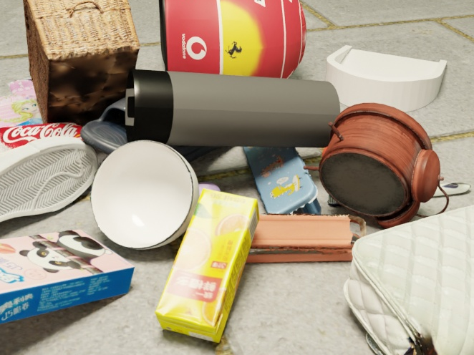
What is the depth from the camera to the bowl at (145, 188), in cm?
70.1
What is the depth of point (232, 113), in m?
0.715
